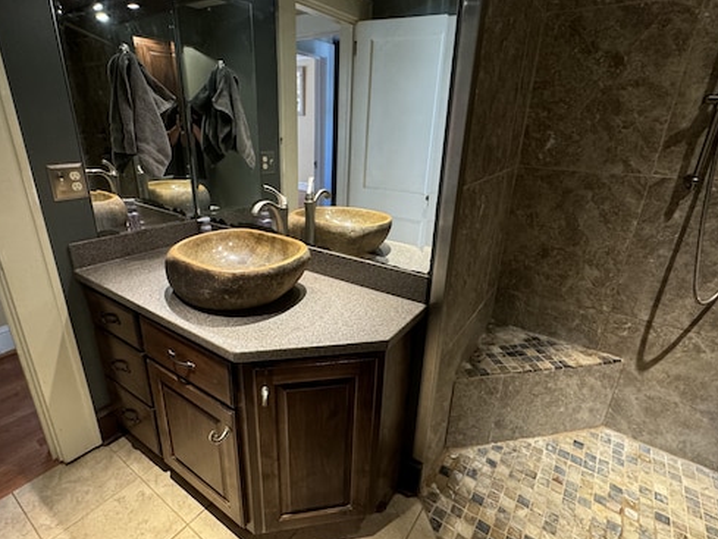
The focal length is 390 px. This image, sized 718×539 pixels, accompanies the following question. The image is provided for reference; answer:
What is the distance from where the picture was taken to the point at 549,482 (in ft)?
5.32

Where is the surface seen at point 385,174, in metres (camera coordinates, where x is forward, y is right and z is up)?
(1.36, 0.09, 0.34)

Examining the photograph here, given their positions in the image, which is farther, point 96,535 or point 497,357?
point 497,357

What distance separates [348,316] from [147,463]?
1.17m

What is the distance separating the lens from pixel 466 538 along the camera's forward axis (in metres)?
1.39

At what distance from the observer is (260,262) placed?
1440mm

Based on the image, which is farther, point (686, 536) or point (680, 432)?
point (680, 432)

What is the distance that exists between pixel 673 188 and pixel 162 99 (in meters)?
2.08

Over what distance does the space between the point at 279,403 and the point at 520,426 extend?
124 cm

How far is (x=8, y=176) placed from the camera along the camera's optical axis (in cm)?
116

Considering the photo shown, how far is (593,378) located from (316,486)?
1.33 metres

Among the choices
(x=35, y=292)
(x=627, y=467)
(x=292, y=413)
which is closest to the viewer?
(x=292, y=413)

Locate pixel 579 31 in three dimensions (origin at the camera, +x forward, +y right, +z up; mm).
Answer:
(1524, 841, 918)

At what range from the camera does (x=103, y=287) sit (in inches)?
50.9

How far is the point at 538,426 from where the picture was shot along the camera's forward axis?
183 centimetres

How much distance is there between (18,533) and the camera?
50.8 inches

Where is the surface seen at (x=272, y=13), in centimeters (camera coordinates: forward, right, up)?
(141, -33, 95)

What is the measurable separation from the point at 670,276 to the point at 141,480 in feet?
7.45

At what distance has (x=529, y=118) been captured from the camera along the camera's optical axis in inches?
66.3

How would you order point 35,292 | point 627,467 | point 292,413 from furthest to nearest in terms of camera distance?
point 627,467, point 35,292, point 292,413

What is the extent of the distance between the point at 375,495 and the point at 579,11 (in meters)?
1.94

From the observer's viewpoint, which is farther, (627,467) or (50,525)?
(627,467)

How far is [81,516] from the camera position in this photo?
53.6 inches
